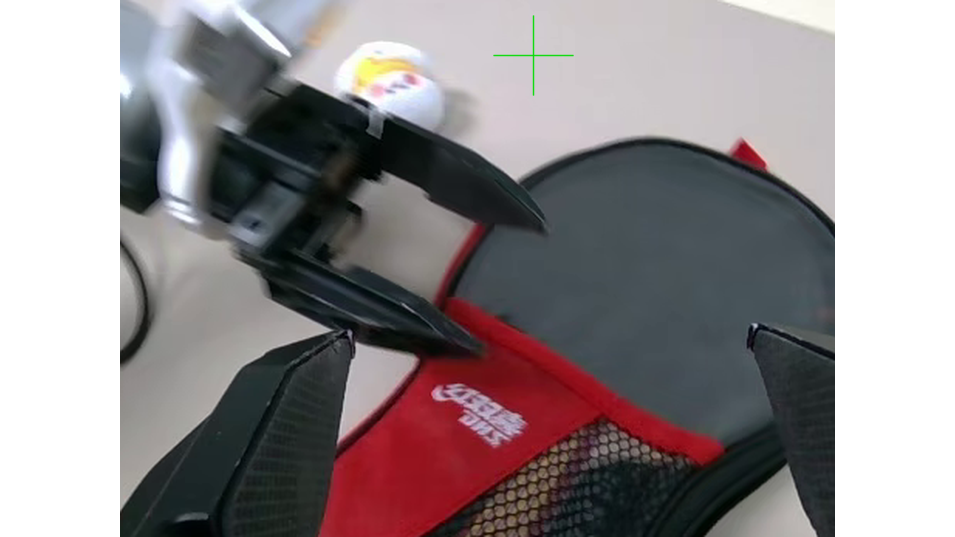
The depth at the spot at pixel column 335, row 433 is 0.096 m.
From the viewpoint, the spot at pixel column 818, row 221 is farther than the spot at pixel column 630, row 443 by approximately 0.068 m.
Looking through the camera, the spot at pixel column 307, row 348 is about 0.089 m away.
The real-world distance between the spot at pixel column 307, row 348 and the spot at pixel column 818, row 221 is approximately 0.274 m.
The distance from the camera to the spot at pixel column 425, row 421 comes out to 0.232 m.
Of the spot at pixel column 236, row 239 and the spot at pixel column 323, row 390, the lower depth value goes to the spot at pixel column 323, row 390.
